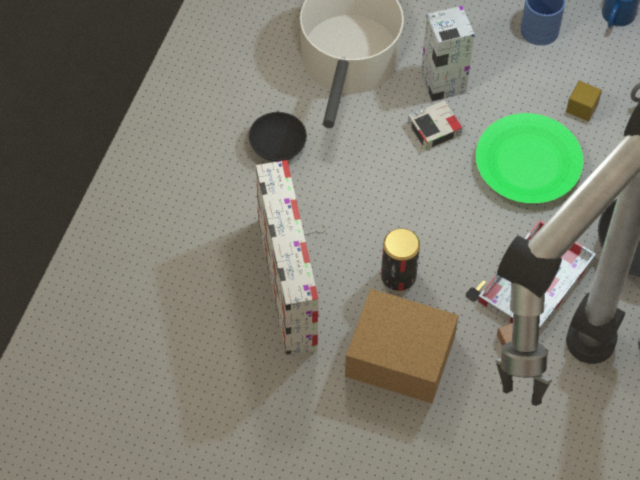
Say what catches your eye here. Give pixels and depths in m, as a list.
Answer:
- bowl (277, 136): 3.390 m
- can (400, 259): 3.122 m

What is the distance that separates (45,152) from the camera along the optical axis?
4145 millimetres

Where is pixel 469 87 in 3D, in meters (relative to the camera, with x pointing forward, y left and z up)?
(3.457, -0.294, 0.300)

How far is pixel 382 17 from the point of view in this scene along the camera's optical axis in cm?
350.8

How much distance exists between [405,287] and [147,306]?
1.546 feet

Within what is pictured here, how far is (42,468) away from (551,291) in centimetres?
96.9

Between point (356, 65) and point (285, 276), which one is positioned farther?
point (356, 65)

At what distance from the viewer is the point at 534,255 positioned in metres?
2.605

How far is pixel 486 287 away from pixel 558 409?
0.262 meters

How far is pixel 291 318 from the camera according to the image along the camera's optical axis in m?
3.039

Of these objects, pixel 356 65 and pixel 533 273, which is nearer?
pixel 533 273

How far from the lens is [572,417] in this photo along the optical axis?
3099 mm

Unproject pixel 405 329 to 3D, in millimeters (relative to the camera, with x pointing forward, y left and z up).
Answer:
(3089, -150, -157)

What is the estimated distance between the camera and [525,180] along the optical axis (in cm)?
334.4

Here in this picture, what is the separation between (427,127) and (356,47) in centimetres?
24.8

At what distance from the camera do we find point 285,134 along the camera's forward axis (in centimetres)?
339.2

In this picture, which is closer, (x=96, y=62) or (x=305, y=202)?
(x=305, y=202)

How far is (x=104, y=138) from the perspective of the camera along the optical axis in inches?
164.03
